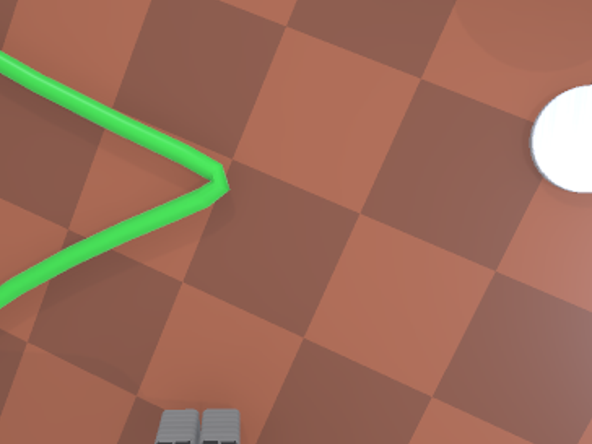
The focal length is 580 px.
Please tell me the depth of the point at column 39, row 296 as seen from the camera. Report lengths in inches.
About 5.7 in.
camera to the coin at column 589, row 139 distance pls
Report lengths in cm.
About 12.8 cm.
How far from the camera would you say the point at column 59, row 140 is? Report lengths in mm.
About 141 mm.
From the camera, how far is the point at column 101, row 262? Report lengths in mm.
About 142 mm.
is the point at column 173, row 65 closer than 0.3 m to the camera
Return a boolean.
True
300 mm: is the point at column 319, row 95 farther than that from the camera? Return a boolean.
False
